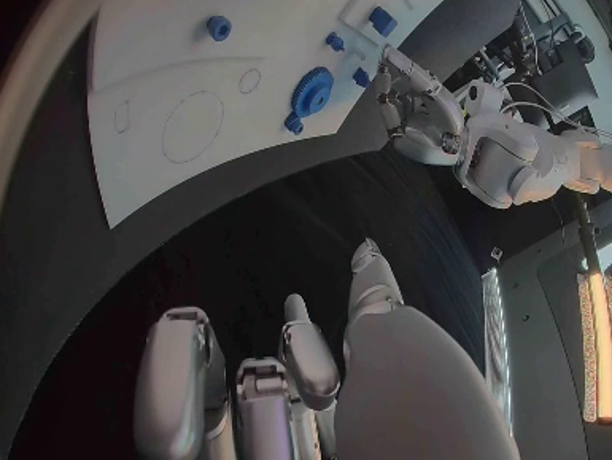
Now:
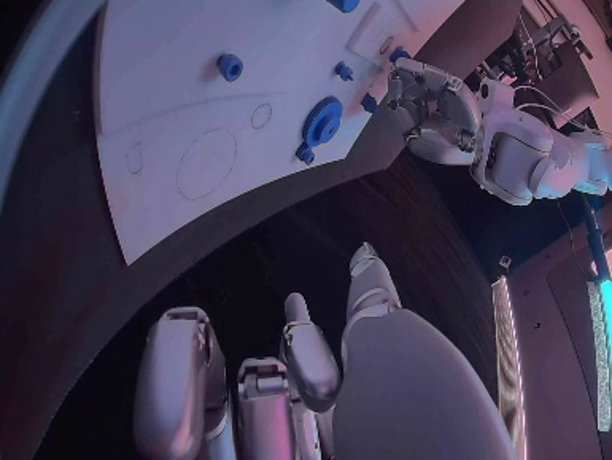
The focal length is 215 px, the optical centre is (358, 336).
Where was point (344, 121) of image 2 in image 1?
[334, 93]
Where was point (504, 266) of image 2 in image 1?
[495, 258]
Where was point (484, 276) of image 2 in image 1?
[474, 266]
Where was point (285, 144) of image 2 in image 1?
[273, 112]
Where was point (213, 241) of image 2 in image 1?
[198, 209]
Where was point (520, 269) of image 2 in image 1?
[511, 262]
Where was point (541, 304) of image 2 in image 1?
[530, 297]
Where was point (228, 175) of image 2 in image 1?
[214, 140]
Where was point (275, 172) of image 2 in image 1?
[263, 141]
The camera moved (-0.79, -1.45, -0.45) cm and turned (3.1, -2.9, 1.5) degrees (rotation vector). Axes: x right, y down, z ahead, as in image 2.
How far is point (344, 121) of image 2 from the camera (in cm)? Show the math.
Match in image 1: (334, 93)
Lens distortion: too large to triangulate
Depth by eye ~ 26.7 cm
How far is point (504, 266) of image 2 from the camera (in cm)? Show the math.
Match in image 1: (495, 258)
Lens distortion: too large to triangulate
Depth by eye ~ 241.7 cm
